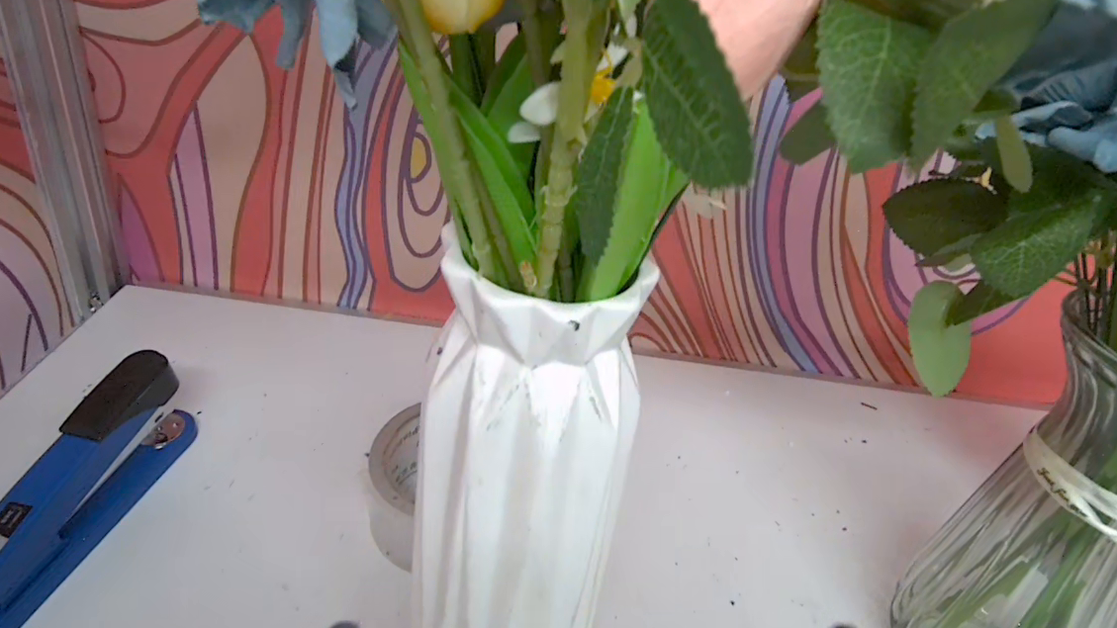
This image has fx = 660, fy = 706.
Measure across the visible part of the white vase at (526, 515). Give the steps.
Actual size ≈ 6.6 cm
Opposite edges: (416, 500), (612, 528)
Size in pixels = √((612 - 416)² + (528 - 500)²) = 198 px
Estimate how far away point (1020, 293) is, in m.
0.232
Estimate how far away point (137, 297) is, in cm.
54.9
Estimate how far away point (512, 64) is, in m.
0.165
